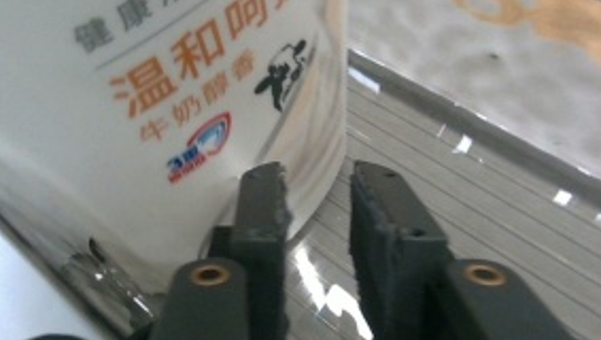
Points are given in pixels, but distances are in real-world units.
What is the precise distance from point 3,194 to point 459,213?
158 mm

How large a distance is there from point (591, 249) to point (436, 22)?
0.337 feet

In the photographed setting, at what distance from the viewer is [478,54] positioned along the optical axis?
0.179 metres

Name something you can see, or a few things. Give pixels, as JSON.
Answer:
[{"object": "white bottle", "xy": [149, 47]}]

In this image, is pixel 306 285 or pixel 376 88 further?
pixel 376 88

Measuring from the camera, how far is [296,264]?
179 mm

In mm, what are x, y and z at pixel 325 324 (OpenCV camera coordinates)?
(9, 56, 168)

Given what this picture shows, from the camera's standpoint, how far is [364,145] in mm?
200

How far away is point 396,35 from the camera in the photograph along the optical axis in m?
0.200

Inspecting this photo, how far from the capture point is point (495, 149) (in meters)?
0.196

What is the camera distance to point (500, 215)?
0.183m

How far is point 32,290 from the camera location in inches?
7.09

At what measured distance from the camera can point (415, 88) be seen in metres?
0.212

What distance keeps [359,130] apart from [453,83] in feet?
0.143

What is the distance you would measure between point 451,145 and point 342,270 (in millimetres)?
71

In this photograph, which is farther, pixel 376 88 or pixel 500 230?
pixel 376 88

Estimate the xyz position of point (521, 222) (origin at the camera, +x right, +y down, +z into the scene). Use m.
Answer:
(0.085, 0.020, 0.182)

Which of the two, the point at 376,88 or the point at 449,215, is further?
the point at 376,88
